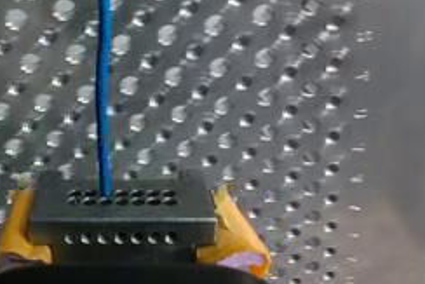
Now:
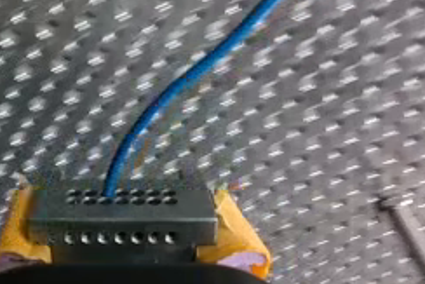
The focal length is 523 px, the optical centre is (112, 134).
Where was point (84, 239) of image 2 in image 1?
moved
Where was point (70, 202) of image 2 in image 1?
on the gripper
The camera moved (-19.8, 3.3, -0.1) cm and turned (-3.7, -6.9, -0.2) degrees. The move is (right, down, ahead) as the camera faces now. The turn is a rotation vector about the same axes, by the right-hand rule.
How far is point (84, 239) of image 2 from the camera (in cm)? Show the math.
In image 1: it moved, so can't triangulate
Depth ≈ 11.6 cm
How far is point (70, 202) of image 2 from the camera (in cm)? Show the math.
In image 1: it moves with the camera, so can't triangulate
Depth ≈ 12.0 cm
